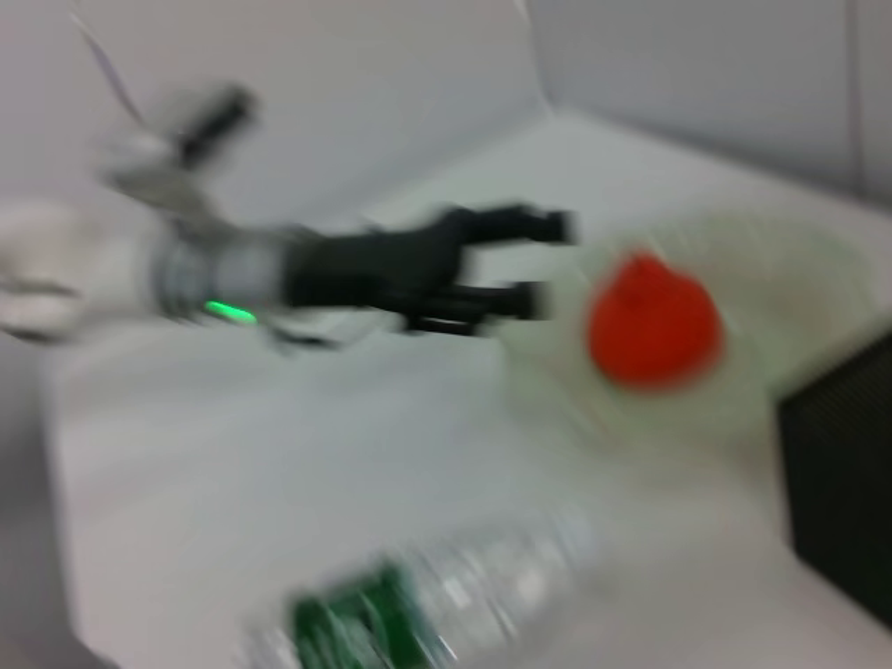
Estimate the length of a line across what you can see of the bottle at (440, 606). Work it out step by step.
Real size: about 19.0 cm
Edges: (244, 644), (599, 576)
Apparent size = sqrt((599 - 244)^2 + (644 - 576)^2) = 361 px
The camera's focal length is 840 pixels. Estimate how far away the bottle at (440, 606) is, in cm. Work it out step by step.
Distance = focal length * real size / apparent size = 840 * 19.0 / 361 = 44.2 cm
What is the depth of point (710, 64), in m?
0.708
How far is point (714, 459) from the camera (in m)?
0.448
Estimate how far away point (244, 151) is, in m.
0.864
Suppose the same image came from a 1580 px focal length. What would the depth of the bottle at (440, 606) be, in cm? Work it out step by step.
Distance = focal length * real size / apparent size = 1580 * 19.0 / 361 = 83.2 cm
